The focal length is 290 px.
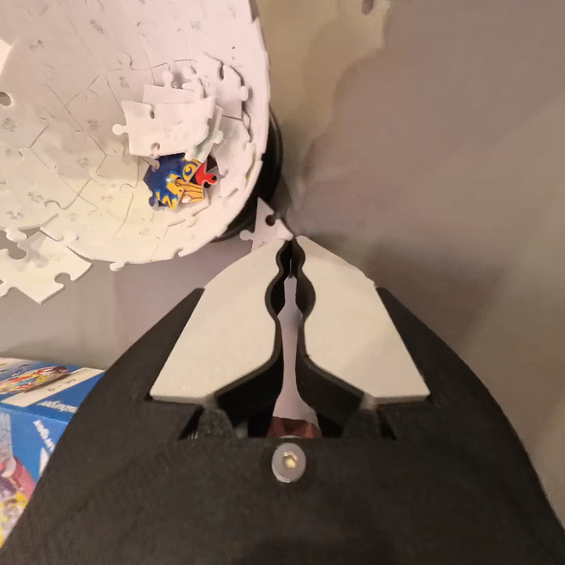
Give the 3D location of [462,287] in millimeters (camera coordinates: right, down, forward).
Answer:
(76, 1, 118)

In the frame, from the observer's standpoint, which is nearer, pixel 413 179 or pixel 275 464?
pixel 275 464

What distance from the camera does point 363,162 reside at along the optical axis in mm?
128

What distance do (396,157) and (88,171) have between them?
153 mm

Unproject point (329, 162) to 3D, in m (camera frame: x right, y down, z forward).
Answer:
(0.023, -0.059, 0.134)

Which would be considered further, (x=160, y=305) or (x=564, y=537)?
(x=160, y=305)

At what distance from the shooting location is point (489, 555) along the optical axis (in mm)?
41

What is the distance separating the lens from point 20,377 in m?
0.198

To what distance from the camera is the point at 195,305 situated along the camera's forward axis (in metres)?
0.089

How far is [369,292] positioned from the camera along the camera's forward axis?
0.301ft

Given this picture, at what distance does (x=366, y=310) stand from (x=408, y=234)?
5.8cm

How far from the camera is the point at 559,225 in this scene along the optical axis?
104 mm

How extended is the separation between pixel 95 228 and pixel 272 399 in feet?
0.405

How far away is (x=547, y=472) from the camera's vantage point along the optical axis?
0.113 metres

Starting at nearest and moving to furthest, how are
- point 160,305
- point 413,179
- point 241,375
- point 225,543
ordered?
point 225,543 < point 241,375 < point 413,179 < point 160,305

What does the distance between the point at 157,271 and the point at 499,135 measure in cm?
18.7

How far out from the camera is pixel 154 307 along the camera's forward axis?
0.183m

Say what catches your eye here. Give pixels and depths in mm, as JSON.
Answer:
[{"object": "black stand", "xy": [275, 159], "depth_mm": 141}]
